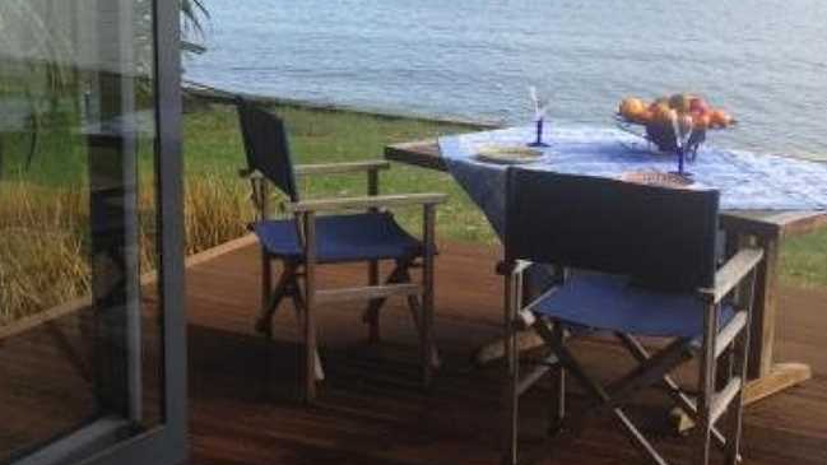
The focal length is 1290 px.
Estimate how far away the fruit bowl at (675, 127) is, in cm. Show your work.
Endpoints: (616, 110), (735, 122)
Real span ≈ 35.6 cm
Span in the image = √((735 − 616)² + (122 − 110)²) = 120 px
Distance = focal length × real span ÷ span in the image = 1290 × 35.6 ÷ 120 = 382.7 cm
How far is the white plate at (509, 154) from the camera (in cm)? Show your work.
Endpoints: (475, 155), (543, 154)
Real span ≈ 20.7 cm
Span in the image = √((543 − 475)² + (155 − 154)²) = 68 px
Distance = focal length × real span ÷ span in the image = 1290 × 20.7 ÷ 68 = 392.7 cm
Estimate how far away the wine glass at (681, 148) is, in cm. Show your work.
Endpoints: (680, 115), (686, 178)
Real span ≈ 18.3 cm
Span in the image = √((686 − 680)² + (178 − 115)²) = 63 px
Distance = focal length × real span ÷ span in the image = 1290 × 18.3 ÷ 63 = 374.7 cm
